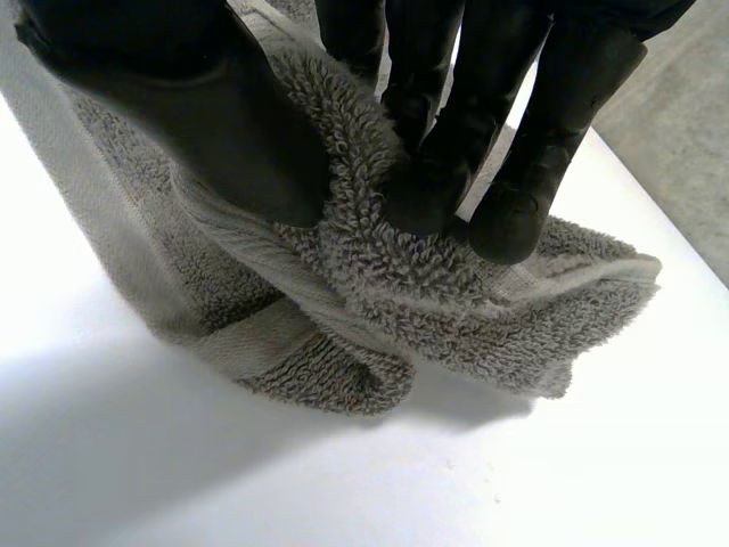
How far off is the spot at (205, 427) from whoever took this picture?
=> I'd estimate 22.2cm.
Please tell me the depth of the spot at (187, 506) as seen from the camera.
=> About 20.5cm.
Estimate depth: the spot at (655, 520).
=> Around 30.5cm.
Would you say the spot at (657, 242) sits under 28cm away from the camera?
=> No.
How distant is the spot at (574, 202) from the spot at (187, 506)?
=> 49.3cm or so.
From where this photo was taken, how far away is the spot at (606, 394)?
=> About 34.9cm.
